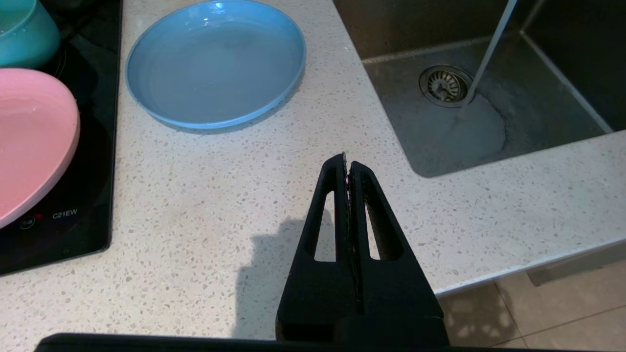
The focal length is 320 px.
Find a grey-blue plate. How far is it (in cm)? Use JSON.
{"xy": [216, 61], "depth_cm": 37.7}
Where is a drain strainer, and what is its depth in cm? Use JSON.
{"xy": [444, 79], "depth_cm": 65.4}
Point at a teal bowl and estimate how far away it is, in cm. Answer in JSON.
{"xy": [29, 31], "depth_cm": 33.4}
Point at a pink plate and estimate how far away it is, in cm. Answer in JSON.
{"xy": [40, 122], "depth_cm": 32.0}
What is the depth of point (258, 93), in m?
0.353
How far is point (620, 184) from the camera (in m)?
0.304
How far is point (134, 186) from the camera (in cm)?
31.6
